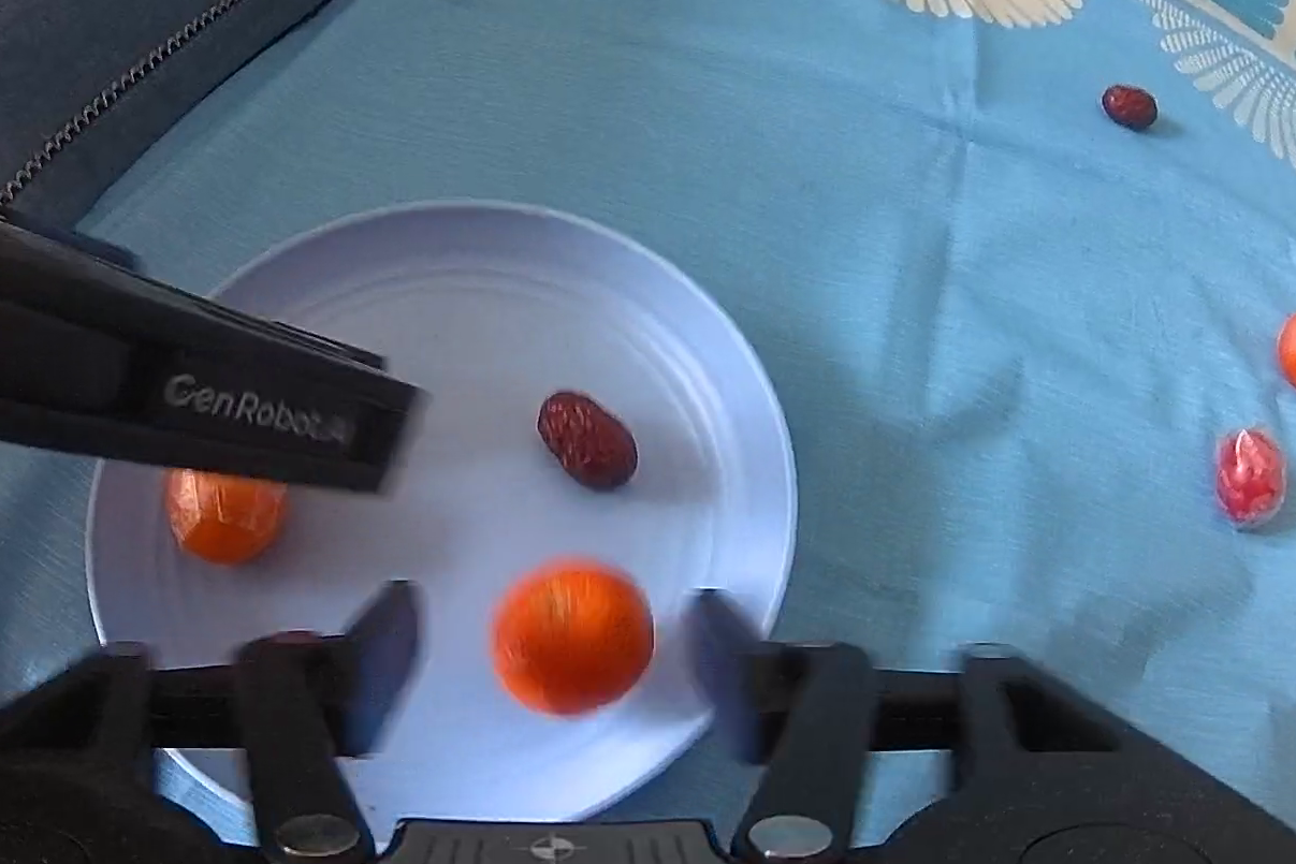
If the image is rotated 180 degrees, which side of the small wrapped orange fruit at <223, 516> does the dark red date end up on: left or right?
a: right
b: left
b
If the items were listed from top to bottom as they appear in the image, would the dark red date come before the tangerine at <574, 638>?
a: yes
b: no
a
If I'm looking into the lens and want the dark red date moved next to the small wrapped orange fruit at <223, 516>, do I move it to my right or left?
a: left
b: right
b
